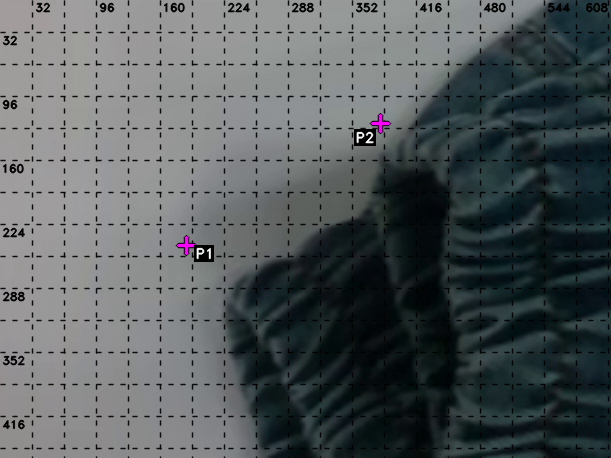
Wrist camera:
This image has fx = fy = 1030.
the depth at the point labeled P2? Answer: It's roughly 253 millimetres from the lens.
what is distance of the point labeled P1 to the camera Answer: Depth: 244 millimetres.
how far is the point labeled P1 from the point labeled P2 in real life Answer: roughly 56 millimetres
